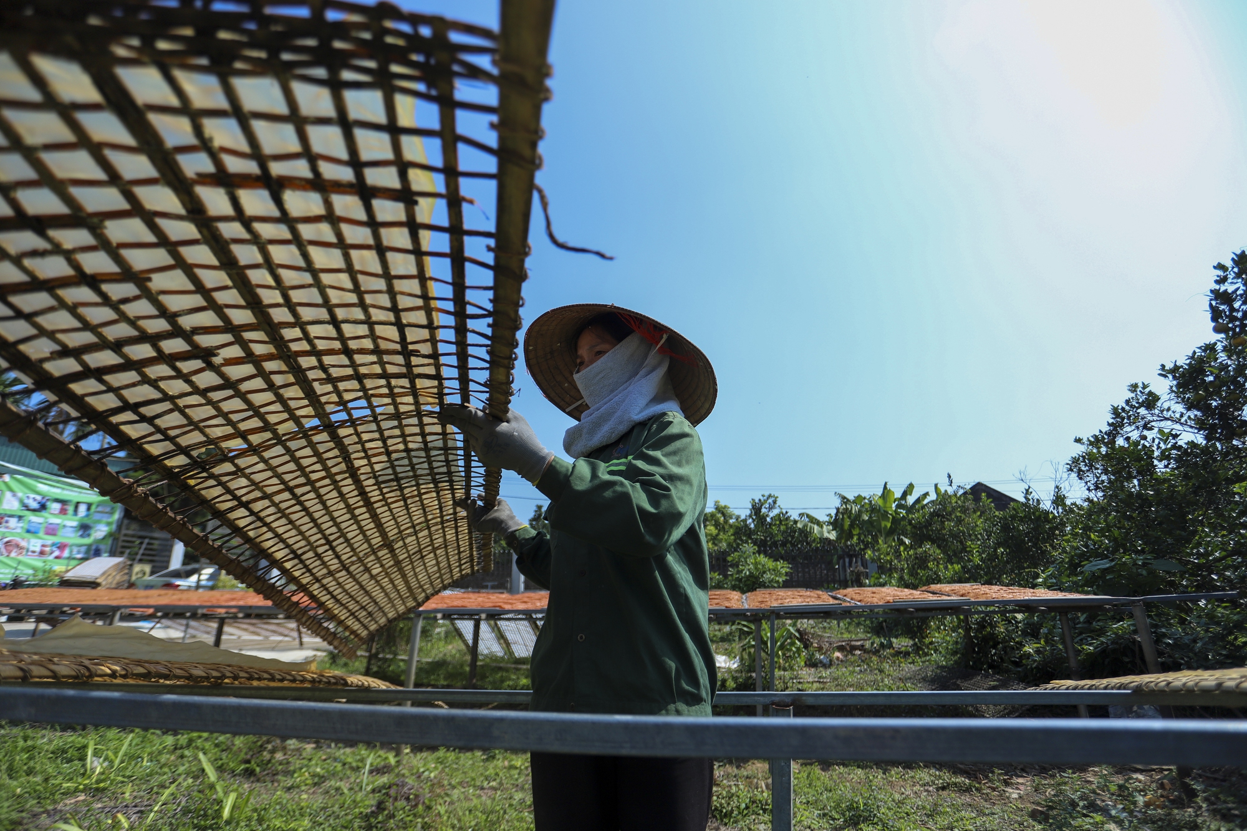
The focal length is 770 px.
The conical straw hat located at (561, 361) is at a depth of 1.89 meters.
The camera sees the green jacket located at (625, 576) at a depth of 1.38 meters.
Relative to the camera, the large bamboo drying mat located at (995, 591) sits at a depth of 4.68 meters.
The distance between the lens and the gray work glove located at (499, 439) is 1.38 meters.
Between the horizontal metal bar located at (969, 603) and the surface at (606, 700), the object deeper in the scene is the horizontal metal bar located at (969, 603).
